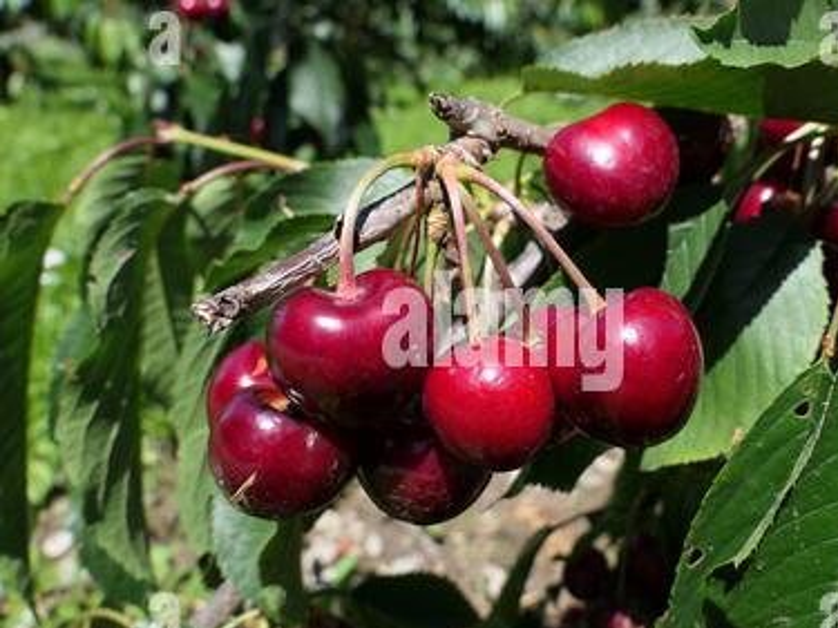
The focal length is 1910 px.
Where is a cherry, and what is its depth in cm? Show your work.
Position in the image: (354, 347)
Opposite edges: (273, 374), (432, 322)
Size in the image = sqrt((432 - 273)^2 + (374 - 322)^2) = 167 px
True size: about 2.4 cm
Distance = focal length * true size / size in the image = 1910 * 2.4 / 167 = 27.4 cm
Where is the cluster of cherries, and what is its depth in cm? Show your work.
Position in the image: (463, 389)
Opposite edges: (217, 479), (673, 184)
Size in the image = sqrt((673 - 217)^2 + (479 - 184)^2) = 543 px
True size: about 7.9 cm
Distance = focal length * true size / size in the image = 1910 * 7.9 / 543 = 27.8 cm
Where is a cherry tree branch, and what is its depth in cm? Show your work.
Position in the image: (376, 215)
Opposite edges: (211, 327), (510, 117)
Size in the image = sqrt((510 - 211)^2 + (327 - 117)^2) = 365 px
True size: about 5.7 cm
Distance = focal length * true size / size in the image = 1910 * 5.7 / 365 = 29.8 cm
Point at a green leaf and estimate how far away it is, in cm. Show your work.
Position in the image: (115, 396)
Opposite edges: (106, 593), (132, 195)
Size in the image = sqrt((132 - 106)^2 + (593 - 195)^2) = 399 px
True size: about 8.5 cm
Distance = focal length * true size / size in the image = 1910 * 8.5 / 399 = 40.7 cm
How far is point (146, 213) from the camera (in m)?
0.402
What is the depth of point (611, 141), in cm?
31.1
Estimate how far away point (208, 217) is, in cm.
45.8
